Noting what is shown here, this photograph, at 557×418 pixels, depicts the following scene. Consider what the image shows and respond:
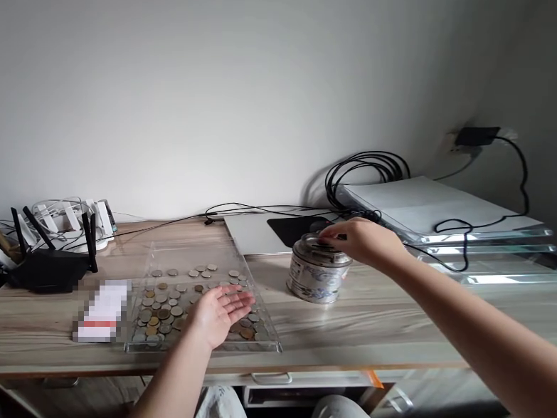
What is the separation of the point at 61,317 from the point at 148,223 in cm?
48.6

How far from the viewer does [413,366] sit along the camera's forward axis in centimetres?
48.2

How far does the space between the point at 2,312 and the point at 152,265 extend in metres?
0.355

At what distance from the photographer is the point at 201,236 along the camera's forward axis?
0.708 meters

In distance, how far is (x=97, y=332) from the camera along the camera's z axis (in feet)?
1.083

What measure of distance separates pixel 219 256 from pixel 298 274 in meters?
0.215

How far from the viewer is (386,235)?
42.4 cm

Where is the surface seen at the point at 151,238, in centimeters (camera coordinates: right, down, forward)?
(-39.1, 13.4, 66.1)

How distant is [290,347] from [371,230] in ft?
0.895

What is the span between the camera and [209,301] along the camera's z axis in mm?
370

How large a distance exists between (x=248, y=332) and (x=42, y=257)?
570 mm

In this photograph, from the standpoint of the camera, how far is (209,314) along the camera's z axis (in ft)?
1.175

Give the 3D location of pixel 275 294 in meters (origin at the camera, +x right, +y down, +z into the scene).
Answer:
(-0.012, 0.238, 0.538)

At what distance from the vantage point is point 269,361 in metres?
0.394

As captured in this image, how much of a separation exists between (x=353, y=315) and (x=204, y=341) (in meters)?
0.311

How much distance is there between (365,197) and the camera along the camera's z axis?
0.902 m

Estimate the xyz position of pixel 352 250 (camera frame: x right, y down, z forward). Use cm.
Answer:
(9.6, 8.1, 42.5)

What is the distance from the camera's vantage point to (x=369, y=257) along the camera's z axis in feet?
1.327
